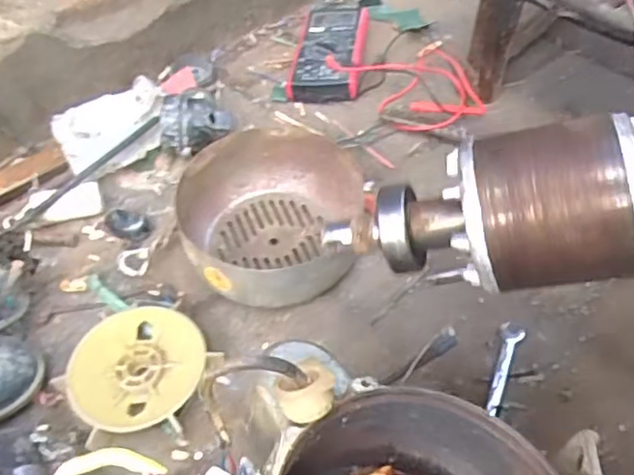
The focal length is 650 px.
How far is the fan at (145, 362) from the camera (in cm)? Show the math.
Endpoints: (65, 369), (206, 369)
Actual size ≈ 11.8 cm
Size in pixels = 206 − 65 = 141 px
Depth = focal length × actual size ÷ size in pixels = 650 × 11.8 ÷ 141 = 54.4 cm
